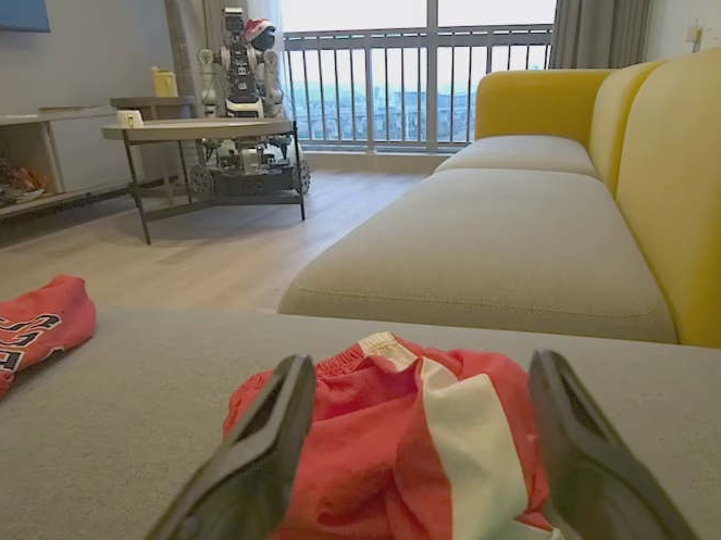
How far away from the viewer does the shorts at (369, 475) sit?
about 23.0 cm

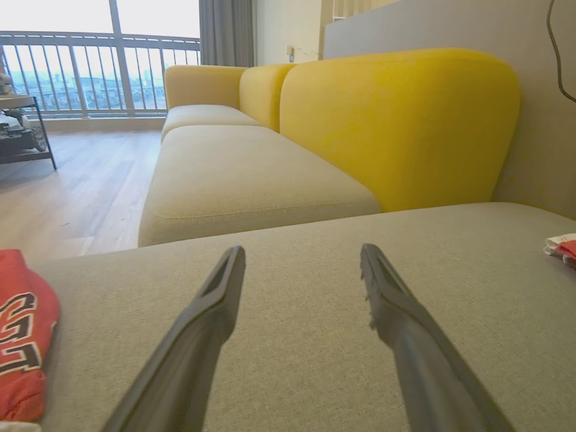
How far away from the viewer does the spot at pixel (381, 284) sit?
about 8.4 cm

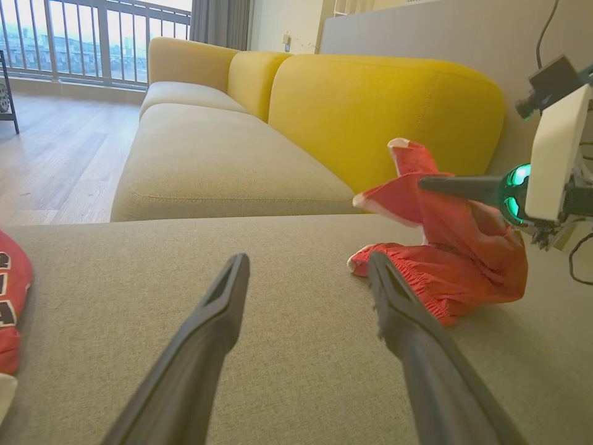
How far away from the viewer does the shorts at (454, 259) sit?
about 30.3 cm

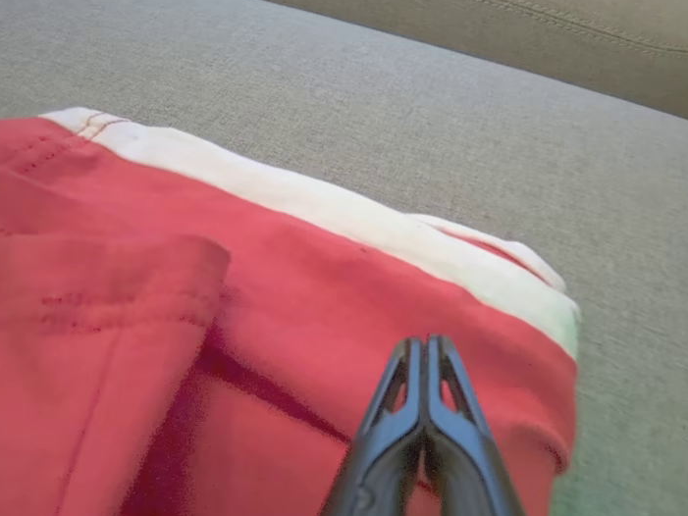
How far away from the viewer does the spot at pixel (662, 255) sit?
about 18.7 cm

